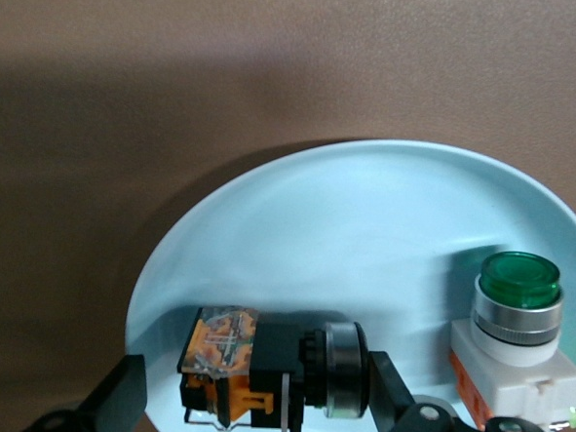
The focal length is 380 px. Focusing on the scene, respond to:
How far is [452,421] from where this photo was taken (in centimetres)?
10.2

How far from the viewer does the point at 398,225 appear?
141mm

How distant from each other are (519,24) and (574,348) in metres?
0.13

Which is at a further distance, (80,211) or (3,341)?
(3,341)

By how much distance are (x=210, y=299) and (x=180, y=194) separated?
46 millimetres

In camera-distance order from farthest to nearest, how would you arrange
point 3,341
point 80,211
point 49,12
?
1. point 3,341
2. point 80,211
3. point 49,12

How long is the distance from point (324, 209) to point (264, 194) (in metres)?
0.02

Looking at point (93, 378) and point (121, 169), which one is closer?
point (121, 169)

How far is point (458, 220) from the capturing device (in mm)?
139

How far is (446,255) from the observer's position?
147 mm

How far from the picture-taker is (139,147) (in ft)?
0.43

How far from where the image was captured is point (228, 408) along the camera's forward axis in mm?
131

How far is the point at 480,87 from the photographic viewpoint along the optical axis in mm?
123

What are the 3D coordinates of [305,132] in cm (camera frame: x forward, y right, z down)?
(12.9, 0.6, -2.9)

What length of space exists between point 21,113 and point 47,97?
12 mm

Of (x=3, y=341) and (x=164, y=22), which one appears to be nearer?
(x=164, y=22)

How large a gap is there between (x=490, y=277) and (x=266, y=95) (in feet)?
0.32

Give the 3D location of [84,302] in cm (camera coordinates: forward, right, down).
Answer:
(15.9, -8.7, 3.7)

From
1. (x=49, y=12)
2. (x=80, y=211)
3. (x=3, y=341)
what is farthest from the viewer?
(x=3, y=341)

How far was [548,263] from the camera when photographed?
130mm

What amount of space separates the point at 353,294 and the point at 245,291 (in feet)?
0.14

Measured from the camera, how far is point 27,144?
5.15 inches

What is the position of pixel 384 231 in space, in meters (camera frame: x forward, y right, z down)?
(0.142, 0.036, 0.006)
